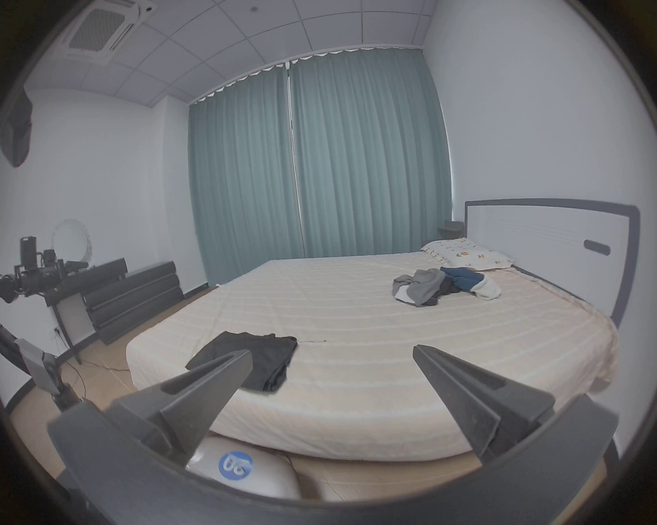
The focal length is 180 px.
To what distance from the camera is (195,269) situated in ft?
7.167

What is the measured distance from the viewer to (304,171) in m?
1.806

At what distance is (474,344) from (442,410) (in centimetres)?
25.3

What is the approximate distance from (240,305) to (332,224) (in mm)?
1357

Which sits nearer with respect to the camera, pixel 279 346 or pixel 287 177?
pixel 279 346

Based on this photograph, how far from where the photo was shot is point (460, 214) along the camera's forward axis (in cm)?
151.6

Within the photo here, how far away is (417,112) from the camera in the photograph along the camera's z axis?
142.5cm

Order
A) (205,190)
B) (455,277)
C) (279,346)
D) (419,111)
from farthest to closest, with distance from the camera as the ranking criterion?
(205,190) → (419,111) → (455,277) → (279,346)

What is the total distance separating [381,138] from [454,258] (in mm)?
1430

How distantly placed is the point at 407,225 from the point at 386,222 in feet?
0.774

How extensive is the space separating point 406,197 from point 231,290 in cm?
183.4

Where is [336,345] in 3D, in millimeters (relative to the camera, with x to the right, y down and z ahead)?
(27, 254, 516)

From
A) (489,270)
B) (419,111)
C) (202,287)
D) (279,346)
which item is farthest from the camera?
(202,287)

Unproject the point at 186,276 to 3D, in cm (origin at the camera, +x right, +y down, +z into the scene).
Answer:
(-194.3, 18.3, 203.4)

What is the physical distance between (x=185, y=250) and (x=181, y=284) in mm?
465

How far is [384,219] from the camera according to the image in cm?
182.6

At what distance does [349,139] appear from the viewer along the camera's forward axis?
5.393ft

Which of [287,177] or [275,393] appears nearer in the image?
[275,393]

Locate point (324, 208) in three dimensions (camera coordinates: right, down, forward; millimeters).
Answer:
(-36, -592, 1889)

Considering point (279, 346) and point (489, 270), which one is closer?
point (279, 346)

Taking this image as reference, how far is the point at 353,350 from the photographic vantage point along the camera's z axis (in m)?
0.486

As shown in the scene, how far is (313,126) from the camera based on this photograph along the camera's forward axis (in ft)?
5.407

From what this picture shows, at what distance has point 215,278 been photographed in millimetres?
2379
